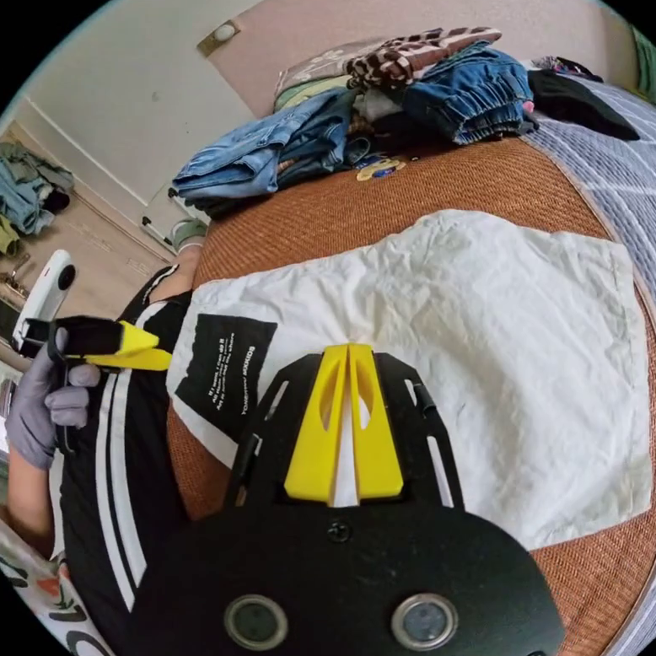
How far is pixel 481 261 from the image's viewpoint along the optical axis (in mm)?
150

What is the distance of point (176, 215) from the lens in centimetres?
118.4

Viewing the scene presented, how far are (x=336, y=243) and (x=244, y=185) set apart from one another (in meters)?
0.231

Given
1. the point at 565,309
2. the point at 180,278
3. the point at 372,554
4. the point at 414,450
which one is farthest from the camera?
the point at 180,278

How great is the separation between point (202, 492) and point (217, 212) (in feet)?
1.669

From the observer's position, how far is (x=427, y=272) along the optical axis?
0.171m

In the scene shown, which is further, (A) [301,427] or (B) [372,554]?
(A) [301,427]

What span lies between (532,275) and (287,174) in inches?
15.12

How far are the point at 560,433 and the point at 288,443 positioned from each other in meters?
0.153

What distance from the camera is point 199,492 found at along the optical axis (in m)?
0.212

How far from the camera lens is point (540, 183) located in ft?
0.504

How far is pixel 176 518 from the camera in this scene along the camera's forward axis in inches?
7.48

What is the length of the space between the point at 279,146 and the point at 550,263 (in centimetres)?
38.5

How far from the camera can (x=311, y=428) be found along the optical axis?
7.4cm

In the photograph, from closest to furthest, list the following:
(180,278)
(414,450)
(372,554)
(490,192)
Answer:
(372,554), (414,450), (490,192), (180,278)

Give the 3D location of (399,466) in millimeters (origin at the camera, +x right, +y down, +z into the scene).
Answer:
(20, 40, 59)

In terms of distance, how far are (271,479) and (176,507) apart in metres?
0.279

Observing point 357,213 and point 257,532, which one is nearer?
point 257,532

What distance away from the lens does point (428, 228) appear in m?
0.190

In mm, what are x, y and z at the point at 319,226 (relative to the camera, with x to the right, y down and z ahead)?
(-13, -126, 281)

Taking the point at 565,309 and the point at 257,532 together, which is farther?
the point at 565,309

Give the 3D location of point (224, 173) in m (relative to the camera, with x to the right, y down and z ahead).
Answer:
(-0.187, -0.271, 0.352)

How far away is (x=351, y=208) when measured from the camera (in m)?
0.267
